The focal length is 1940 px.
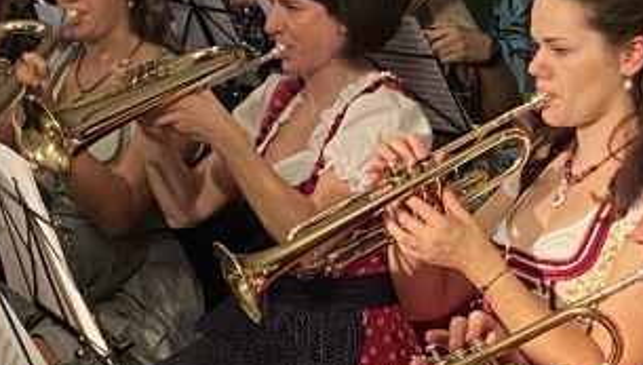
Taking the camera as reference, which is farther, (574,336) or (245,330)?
(245,330)

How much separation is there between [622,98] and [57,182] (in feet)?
5.24

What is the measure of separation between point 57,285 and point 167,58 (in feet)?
2.65

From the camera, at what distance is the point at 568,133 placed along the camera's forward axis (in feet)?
12.1

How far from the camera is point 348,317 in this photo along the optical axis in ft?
12.5

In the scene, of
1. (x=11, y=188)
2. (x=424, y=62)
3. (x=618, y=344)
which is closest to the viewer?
(x=618, y=344)

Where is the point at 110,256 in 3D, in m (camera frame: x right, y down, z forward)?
(-0.50, 0.18, 4.60)

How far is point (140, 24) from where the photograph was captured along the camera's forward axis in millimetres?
4947

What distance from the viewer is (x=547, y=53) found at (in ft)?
11.5

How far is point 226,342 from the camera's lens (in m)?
3.96

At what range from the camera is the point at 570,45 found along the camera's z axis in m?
3.49

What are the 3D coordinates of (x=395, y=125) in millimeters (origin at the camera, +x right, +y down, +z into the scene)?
(150, -116, 3962)

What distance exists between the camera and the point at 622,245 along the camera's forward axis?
3.29 meters

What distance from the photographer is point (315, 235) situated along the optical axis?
354 centimetres

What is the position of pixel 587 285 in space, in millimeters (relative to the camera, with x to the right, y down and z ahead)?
(448, 174, 3316)

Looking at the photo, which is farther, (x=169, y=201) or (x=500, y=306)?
(x=169, y=201)

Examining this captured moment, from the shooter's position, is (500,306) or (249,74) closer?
(500,306)

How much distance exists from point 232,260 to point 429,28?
1657 millimetres

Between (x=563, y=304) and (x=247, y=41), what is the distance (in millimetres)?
2240

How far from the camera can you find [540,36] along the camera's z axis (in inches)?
139

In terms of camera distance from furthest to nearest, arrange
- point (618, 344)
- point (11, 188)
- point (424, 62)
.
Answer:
point (424, 62) → point (11, 188) → point (618, 344)

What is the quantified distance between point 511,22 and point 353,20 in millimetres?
2759

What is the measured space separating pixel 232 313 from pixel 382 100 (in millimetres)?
538
